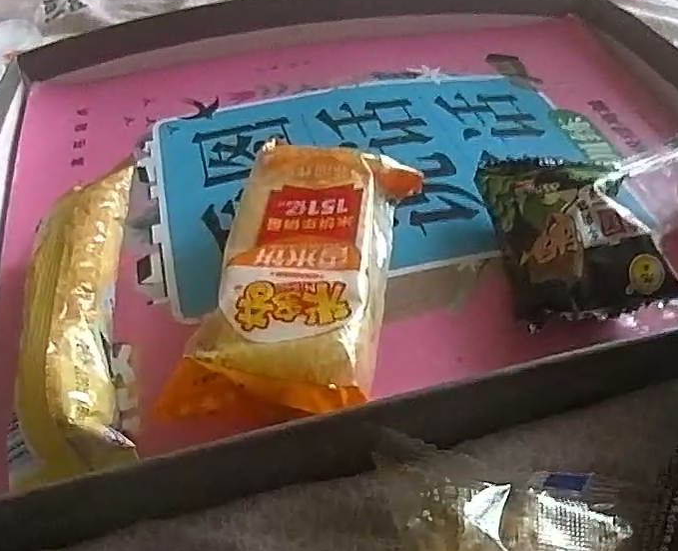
Roughly how far is the point at x=206, y=422 from the point at x=356, y=245 in the actual scene? Answer in meters.
0.057 m.
The point at x=1, y=228 vs the point at x=217, y=428: how much deeper into the scene is the first? Answer in meters.
0.070 m.
Could you check if the point at x=356, y=245 is closer to the camera than 0.3 m? Answer yes or no.
Yes.
